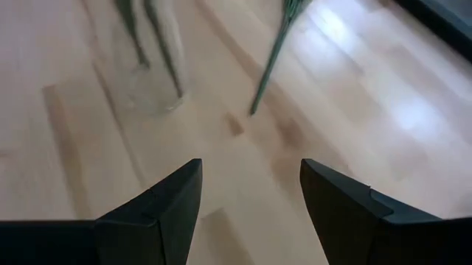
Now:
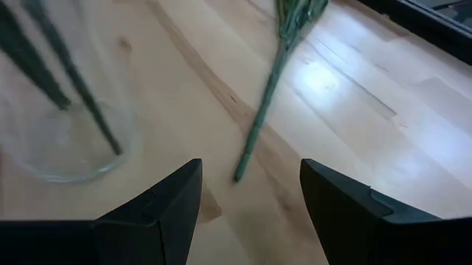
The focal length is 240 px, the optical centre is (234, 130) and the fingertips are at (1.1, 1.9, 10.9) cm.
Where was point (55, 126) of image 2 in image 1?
[141, 77]
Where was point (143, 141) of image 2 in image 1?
[193, 90]
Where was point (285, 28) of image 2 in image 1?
[289, 3]
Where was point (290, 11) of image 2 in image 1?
out of view
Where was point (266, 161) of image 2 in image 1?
[270, 103]
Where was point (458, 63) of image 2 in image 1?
[424, 31]
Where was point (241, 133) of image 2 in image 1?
[254, 85]
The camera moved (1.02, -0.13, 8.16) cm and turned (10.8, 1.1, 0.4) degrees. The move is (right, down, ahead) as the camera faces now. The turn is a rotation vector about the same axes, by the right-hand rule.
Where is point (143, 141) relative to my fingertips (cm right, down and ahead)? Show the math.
In image 1: (193, 90)
Lens distortion: small
With the camera's turn undone = (193, 90) rotated by (-10.8, -1.1, -0.4) degrees = (189, 136)
Shift in x = 189 - 143 = 46 px
Pixels from centre = 189 - 234 = -45 px
Depth = (focal length × move right - pixels from centre × move ahead) / shift = (240 × 1.02 - (-45) × 8.16) / 46 = (244.8 - (-367.2)) / 46 = 612 / 46 = 13.3 cm
Right of the camera = (x - centre x) × depth / focal length = (143 - 234) × 13.3 / 240 = -5.0 cm
Down from the camera = (y - centre y) × depth / focal length = (141 - 130) × 13.3 / 240 = 0.6 cm
Offset = (right, down, depth) - fingertips = (-5.0, 0.6, 13.3) - (1.1, 1.9, 10.9) = (-6.1, -1.3, 2.4) cm
Would closing now pinch that exact spot? no
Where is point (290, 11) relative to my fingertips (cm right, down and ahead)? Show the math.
In image 1: out of view, so can't triangulate
Depth ≈ 23.7 cm
Right of the camera ≈ 5.5 cm
Down from the camera ≈ -11.9 cm
Offset = (right, down, depth) - fingertips = (5.5, -11.9, 23.7) - (1.1, 1.9, 10.9) = (4.4, -13.8, 12.8) cm
Would closing now pinch that exact spot? no
